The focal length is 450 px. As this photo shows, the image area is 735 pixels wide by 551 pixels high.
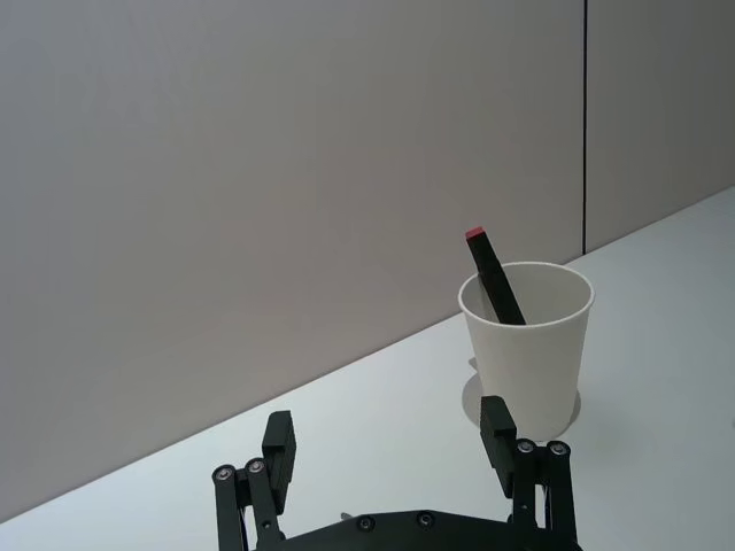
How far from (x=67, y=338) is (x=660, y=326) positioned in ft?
1.66

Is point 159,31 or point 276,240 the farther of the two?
point 276,240

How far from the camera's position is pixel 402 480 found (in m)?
0.32

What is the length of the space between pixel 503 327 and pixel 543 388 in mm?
60

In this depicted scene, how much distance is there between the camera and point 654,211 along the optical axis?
1.948 feet

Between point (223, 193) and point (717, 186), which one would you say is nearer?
point (223, 193)

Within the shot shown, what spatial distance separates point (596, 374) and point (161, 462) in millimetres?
377

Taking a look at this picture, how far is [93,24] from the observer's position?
284mm

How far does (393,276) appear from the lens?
17.73 inches

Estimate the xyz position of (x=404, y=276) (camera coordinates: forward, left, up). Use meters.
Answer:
(0.457, -0.035, -0.007)

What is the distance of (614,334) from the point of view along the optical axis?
16.49 inches

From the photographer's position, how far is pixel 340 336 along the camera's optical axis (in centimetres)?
44.6

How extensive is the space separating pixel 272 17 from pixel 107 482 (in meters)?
0.39

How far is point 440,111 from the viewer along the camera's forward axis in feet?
1.35

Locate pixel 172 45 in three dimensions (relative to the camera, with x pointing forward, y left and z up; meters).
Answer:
(0.306, 0.135, 0.153)

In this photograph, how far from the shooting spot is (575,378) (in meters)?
0.31

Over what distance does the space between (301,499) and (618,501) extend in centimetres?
21.0

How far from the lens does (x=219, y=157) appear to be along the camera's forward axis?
344 mm

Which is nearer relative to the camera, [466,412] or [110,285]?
[110,285]

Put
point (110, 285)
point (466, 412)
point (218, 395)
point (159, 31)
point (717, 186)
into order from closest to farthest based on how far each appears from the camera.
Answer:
point (159, 31)
point (110, 285)
point (466, 412)
point (218, 395)
point (717, 186)

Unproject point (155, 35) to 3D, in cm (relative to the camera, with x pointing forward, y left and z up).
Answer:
(30.0, 14.4, 15.7)

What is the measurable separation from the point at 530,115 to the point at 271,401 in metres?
0.38

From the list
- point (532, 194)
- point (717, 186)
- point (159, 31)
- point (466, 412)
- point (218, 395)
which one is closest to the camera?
point (159, 31)
